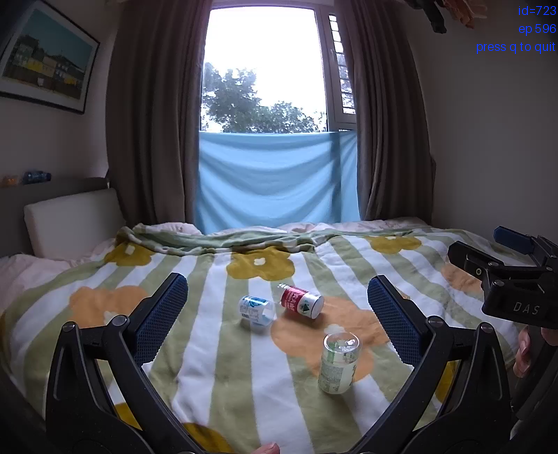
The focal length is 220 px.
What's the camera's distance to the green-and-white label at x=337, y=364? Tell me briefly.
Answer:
It's roughly 9.9 in from the lens.
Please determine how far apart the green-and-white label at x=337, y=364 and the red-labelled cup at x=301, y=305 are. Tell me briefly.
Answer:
That's roughly 8.9 in.
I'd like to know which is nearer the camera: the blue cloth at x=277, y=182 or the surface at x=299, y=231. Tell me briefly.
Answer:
It looks like the surface at x=299, y=231 is nearer.
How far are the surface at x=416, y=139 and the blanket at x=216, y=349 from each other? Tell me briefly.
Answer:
I get 62.3 in.
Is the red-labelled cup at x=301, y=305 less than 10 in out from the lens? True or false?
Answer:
False.
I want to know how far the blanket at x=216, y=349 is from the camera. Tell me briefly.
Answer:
Around 14.5 in.
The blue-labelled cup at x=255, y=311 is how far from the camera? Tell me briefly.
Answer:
The camera is 17.7 in from the blue-labelled cup at x=255, y=311.
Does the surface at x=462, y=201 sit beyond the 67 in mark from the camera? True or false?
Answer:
False.
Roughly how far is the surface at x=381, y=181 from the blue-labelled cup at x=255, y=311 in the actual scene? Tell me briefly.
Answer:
I'd say 44.0 in.
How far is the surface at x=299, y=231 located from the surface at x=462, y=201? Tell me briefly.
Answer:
Around 40.9 in, point to point.
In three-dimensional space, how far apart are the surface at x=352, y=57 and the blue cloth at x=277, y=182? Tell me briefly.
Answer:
I'd say 40.1 in.
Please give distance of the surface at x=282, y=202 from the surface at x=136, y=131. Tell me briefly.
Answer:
Around 39.8 in.
